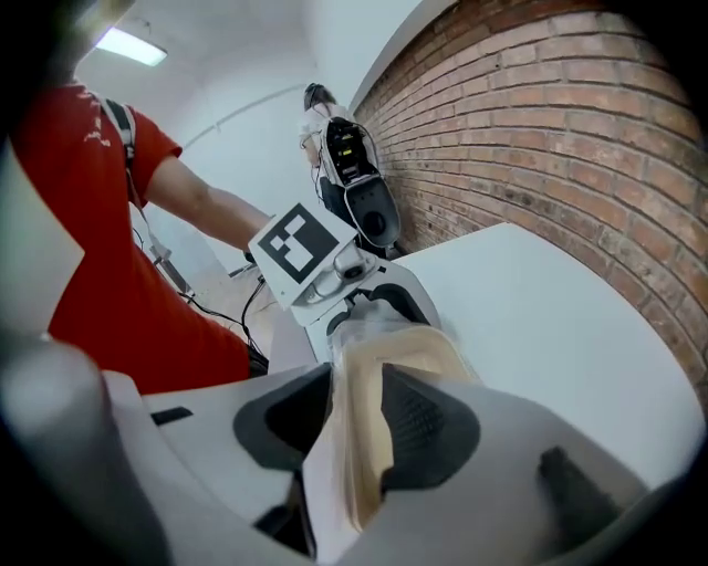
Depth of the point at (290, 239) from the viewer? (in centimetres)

Depth: 13.8 cm.

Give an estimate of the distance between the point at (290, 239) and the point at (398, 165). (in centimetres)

It's about 127.6 cm.

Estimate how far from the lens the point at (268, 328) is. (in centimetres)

It's about 144.3 cm away.

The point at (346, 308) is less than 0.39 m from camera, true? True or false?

true

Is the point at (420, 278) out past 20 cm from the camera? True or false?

true

